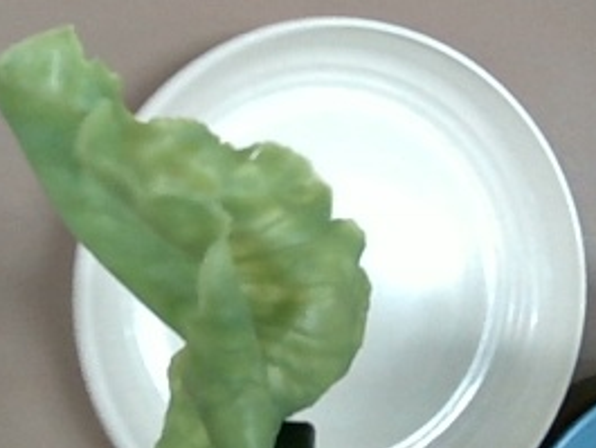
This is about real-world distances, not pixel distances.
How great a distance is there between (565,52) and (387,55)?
9.4 centimetres

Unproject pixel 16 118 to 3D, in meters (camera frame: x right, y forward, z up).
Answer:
(-0.039, 0.123, 0.015)

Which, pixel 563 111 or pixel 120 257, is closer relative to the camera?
pixel 120 257

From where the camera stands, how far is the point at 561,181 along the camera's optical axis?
0.332m

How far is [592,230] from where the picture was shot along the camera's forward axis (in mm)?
368

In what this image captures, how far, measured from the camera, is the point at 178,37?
0.324 metres

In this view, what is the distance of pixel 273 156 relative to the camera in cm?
13.3

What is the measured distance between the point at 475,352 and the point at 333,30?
0.447 ft

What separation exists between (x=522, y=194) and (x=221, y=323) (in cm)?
23.2

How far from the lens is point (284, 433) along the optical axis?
0.158 m

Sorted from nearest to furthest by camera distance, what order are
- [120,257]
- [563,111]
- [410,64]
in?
[120,257], [410,64], [563,111]

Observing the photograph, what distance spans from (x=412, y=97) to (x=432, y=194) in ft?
0.127

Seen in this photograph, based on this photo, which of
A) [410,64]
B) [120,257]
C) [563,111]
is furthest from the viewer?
[563,111]

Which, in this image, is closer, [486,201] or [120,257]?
[120,257]

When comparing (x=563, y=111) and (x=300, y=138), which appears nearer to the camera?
(x=300, y=138)

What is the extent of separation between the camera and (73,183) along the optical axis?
12.6cm

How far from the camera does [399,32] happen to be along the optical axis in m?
0.318

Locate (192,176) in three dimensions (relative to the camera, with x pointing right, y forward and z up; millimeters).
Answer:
(-15, 128, 7)

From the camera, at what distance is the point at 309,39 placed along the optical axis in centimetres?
31.6

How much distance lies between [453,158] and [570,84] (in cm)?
7.3

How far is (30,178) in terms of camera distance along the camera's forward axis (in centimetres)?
31.0

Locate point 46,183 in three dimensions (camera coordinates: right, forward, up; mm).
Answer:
(-36, 126, 6)

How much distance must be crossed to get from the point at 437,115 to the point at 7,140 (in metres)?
0.158
